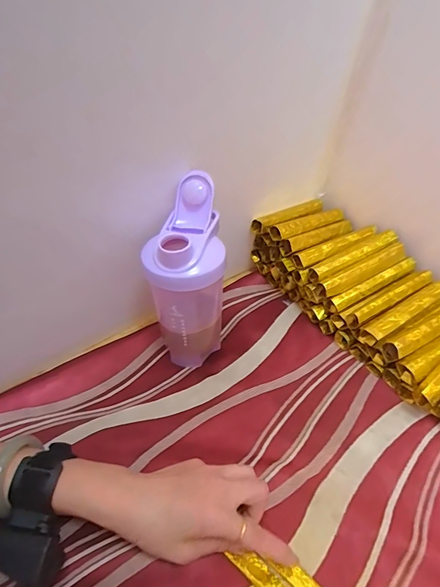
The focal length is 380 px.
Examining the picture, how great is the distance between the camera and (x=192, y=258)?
1.181ft

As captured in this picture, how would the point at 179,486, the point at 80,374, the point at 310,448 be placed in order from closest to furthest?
1. the point at 179,486
2. the point at 310,448
3. the point at 80,374

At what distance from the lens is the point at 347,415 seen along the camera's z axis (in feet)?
1.351

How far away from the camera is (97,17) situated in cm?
18.2

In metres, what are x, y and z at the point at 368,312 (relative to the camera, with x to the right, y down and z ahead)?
(0.175, 0.023, 0.446)

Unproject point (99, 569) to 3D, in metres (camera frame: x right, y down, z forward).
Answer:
(-0.099, 0.226, 0.310)

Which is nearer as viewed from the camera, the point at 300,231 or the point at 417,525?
the point at 417,525

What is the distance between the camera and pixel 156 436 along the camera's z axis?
15.55 inches

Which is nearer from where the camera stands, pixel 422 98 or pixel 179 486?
pixel 179 486

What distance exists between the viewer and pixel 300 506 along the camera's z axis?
344 mm

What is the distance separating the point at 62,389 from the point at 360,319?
353 millimetres

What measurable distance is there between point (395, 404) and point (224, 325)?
226 mm

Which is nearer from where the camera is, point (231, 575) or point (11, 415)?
point (231, 575)

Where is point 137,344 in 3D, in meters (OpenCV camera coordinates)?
(-0.105, 0.064, 0.480)

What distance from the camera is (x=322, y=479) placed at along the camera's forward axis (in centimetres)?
36.0

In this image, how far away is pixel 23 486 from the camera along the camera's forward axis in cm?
30.4

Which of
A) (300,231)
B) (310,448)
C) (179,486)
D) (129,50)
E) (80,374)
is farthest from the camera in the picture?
(300,231)

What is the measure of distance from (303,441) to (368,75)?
47.3 centimetres

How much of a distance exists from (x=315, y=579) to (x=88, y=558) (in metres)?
0.186

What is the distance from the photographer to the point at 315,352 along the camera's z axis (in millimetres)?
479

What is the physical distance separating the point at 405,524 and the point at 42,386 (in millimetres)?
391

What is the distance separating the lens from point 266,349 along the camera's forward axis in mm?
481

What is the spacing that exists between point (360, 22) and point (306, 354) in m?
0.390
